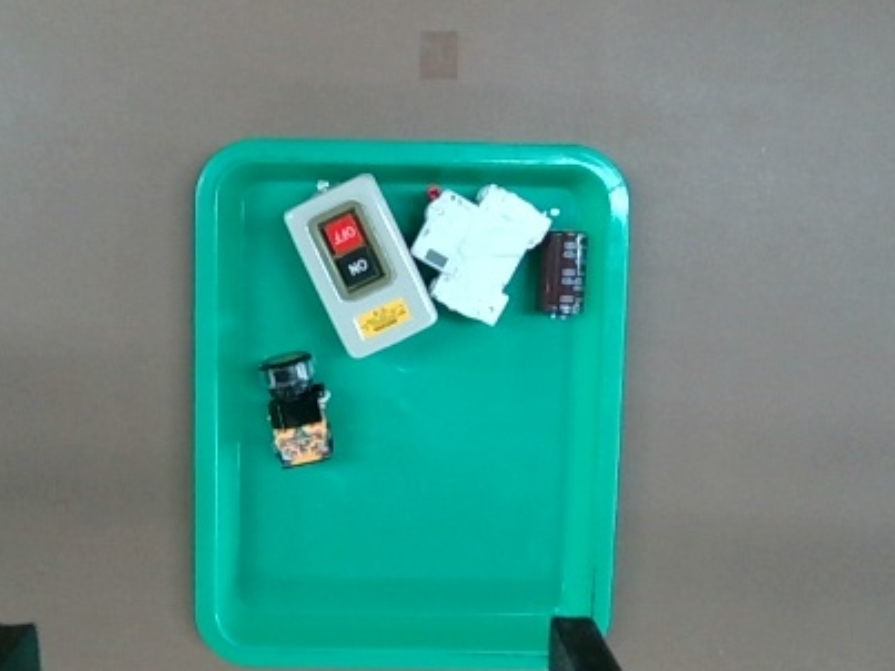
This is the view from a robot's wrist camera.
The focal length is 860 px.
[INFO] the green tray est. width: 10.3 inches
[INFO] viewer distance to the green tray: 22.3 inches
